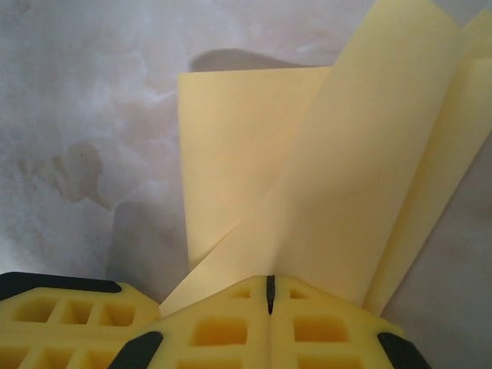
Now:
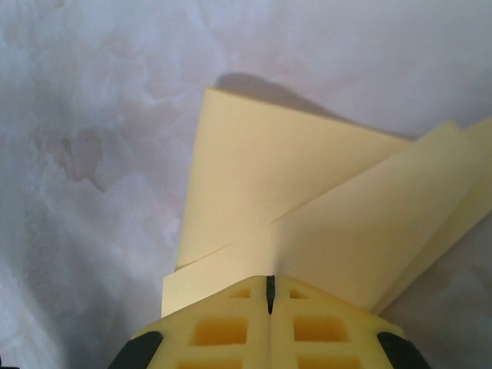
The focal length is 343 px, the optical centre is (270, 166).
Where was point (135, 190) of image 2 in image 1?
[149, 200]
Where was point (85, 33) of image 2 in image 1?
[62, 34]
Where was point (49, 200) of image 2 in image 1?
[45, 228]
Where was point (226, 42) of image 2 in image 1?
[241, 12]
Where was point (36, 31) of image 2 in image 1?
[0, 43]
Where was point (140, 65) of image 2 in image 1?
[135, 58]
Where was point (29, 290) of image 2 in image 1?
hidden
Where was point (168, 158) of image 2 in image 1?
[185, 157]
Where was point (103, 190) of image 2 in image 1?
[109, 207]
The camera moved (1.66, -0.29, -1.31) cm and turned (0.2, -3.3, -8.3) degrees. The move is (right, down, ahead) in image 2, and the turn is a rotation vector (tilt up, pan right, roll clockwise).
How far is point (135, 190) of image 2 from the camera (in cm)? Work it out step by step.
Match in image 1: (149, 200)
Lens distortion: small
Corrected for the turn = (149, 200) rotated by (-0.2, 3.3, 8.3) degrees = (167, 184)
Parallax in x = 167 - 135 = 32 px
Pixels from centre = 167 - 270 = -103 px
Depth = (focal length · move right - pixels from centre · move ahead) / parallax = (343 · 1.66 - (-103) · (-1.31)) / 32 = (569.38 - 134.93) / 32 = 434.45 / 32 = 13.6 cm
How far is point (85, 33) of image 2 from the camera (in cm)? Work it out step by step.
Match in image 1: (62, 34)
Lens distortion: small
Corrected for the turn = (62, 34) rotated by (-0.2, 3.3, 8.3) degrees = (109, 13)
Parallax in x = 109 - 85 = 24 px
Pixels from centre = 109 - 270 = -161 px
Depth = (focal length · move right - pixels from centre · move ahead) / parallax = (343 · 1.66 - (-161) · (-1.31)) / 24 = (569.38 - 210.91) / 24 = 358.47 / 24 = 14.9 cm
